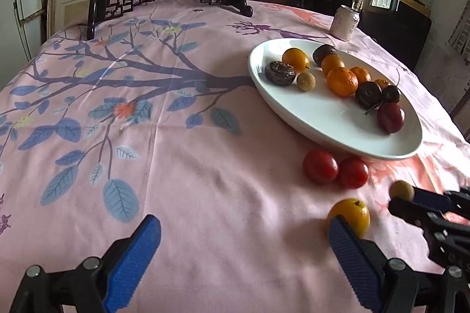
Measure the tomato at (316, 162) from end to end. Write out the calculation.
Actual span ≈ 3.3 cm
Opposite edges: (307, 153), (334, 180)
Span in the image = sqrt((334 - 307)^2 + (180 - 153)^2) = 38 px
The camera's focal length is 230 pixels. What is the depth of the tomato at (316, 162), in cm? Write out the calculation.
Depth = focal length * actual span / span in the image = 230 * 3.3 / 38 = 20.0 cm
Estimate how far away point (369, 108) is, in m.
0.284
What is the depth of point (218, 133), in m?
0.220
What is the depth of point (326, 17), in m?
0.663
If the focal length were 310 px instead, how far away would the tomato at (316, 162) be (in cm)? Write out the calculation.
Depth = focal length * actual span / span in the image = 310 * 3.3 / 38 = 26.9 cm
